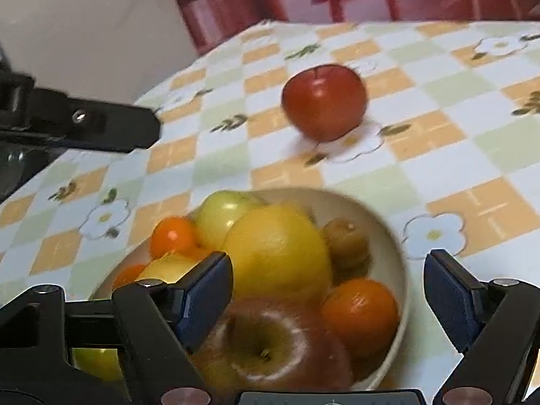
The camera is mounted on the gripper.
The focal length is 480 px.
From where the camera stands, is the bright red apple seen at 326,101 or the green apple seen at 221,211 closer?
the green apple
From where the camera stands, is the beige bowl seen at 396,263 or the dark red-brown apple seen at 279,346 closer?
the dark red-brown apple
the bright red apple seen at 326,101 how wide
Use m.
0.067 m
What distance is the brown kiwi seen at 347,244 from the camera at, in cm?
25.3 cm
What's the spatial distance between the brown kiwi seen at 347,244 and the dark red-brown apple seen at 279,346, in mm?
92 mm
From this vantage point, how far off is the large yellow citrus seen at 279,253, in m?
0.225 m
